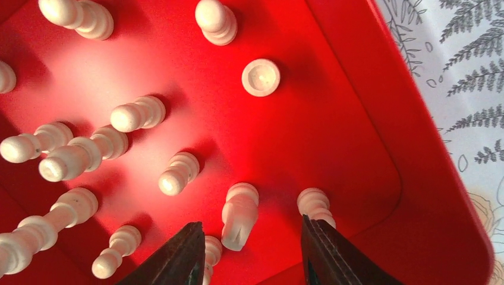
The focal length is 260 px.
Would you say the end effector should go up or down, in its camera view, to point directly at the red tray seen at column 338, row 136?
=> up
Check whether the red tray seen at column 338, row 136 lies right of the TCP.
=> yes
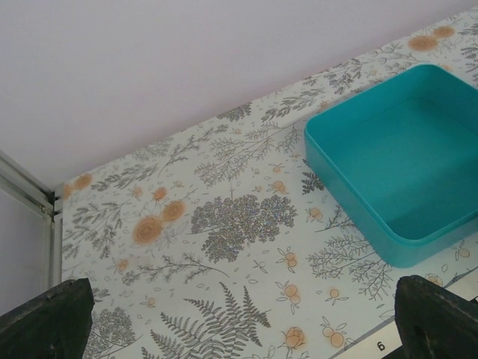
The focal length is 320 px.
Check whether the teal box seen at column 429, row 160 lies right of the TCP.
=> yes
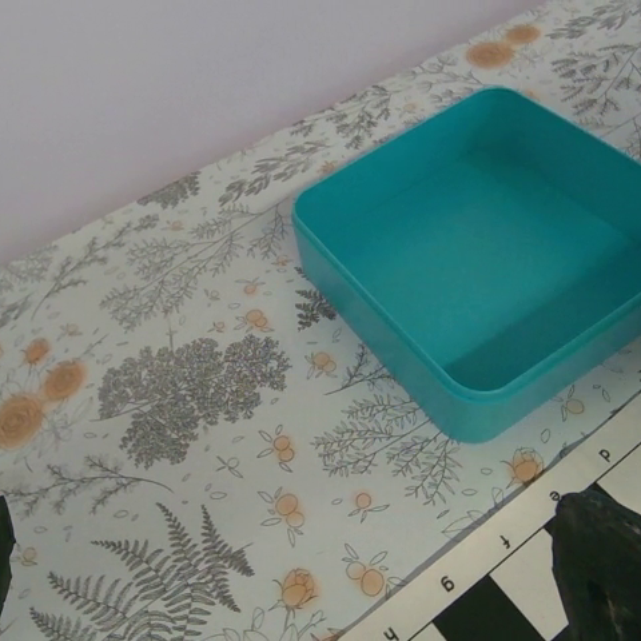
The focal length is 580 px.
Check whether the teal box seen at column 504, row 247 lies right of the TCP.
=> yes
